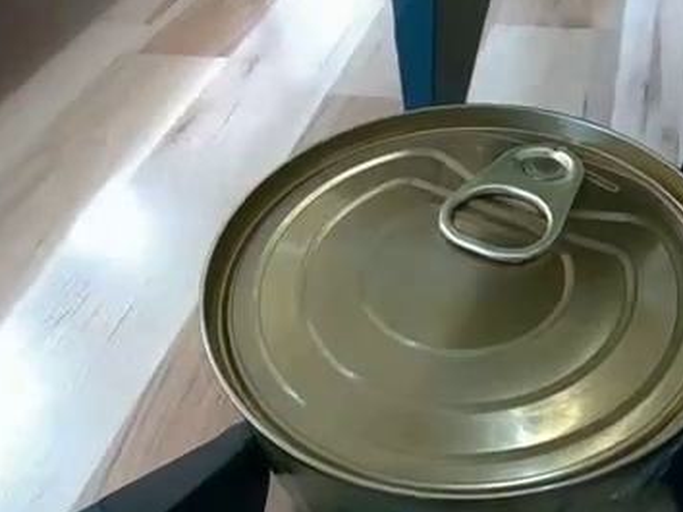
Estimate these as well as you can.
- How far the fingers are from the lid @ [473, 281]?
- Around 0.032 meters to the lid @ [473, 281].
